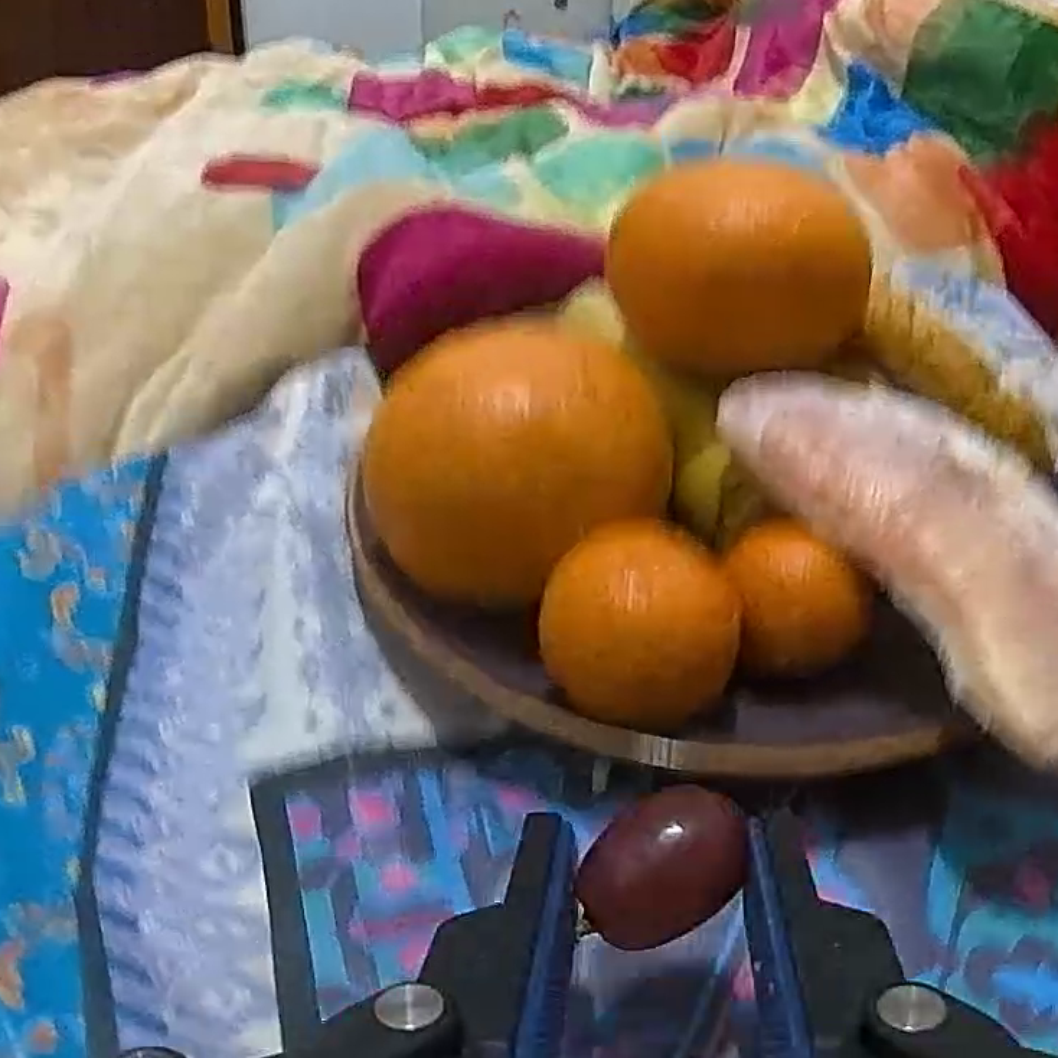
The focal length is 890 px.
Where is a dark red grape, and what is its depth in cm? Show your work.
Location: (662, 867)
Opposite edges: (622, 812), (704, 922)
Size in the image = sqrt((704 - 622)**2 + (922 - 812)**2) = 137 px
Physical size ~ 1.9 cm
Distance = focal length * physical size / size in the image = 890 * 1.9 / 137 = 12.3 cm
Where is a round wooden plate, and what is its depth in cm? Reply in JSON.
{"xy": [516, 695], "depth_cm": 16.3}
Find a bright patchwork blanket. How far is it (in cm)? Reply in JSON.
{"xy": [372, 163], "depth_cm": 42.4}
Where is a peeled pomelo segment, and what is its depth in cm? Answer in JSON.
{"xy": [950, 565], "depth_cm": 15.7}
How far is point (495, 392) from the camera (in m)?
0.168
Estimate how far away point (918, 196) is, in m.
0.522
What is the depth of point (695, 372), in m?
0.203
